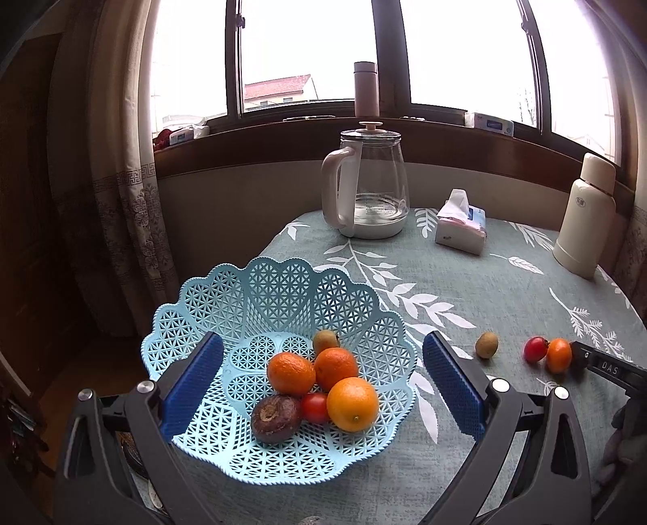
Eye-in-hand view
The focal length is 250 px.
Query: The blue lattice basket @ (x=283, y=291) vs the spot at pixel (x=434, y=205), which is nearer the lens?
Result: blue lattice basket @ (x=283, y=291)
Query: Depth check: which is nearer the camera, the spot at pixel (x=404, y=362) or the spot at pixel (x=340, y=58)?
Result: spot at pixel (x=404, y=362)
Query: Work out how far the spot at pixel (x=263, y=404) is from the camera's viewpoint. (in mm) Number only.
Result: 163
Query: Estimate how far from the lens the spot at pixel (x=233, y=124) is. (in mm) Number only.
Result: 724
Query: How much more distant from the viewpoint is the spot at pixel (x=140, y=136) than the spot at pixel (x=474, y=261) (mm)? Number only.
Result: 228
